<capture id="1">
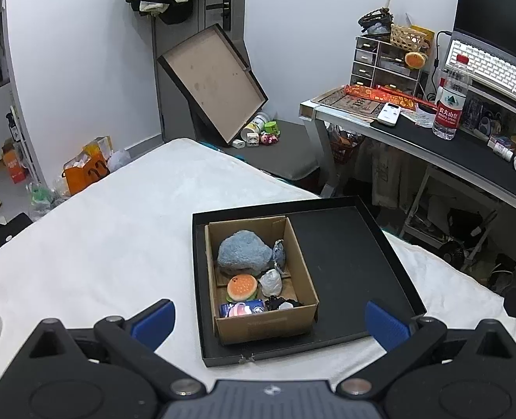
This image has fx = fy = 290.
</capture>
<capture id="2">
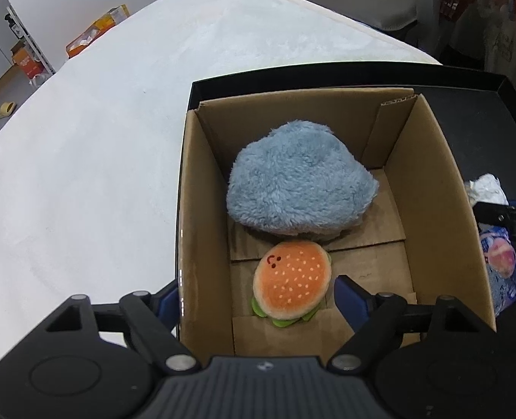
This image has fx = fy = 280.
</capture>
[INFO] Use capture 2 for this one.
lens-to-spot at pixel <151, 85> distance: 34.8 cm
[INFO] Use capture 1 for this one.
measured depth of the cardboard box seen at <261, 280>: 50.6 cm
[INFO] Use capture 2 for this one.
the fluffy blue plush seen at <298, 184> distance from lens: 15.8 cm
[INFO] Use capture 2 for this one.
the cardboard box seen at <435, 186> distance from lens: 15.2 cm
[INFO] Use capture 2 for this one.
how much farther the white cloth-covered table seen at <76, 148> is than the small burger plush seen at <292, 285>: 14.4 cm
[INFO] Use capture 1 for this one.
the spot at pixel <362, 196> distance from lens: 110.0 cm
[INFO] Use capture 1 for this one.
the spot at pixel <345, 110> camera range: 67.2 cm
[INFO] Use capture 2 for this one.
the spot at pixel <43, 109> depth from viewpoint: 38.9 cm
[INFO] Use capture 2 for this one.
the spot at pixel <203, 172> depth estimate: 17.5 cm
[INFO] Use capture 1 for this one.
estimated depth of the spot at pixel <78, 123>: 144.2 cm
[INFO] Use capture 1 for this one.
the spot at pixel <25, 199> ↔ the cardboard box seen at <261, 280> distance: 174.9 cm
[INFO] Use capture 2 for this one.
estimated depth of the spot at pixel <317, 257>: 18.5 cm
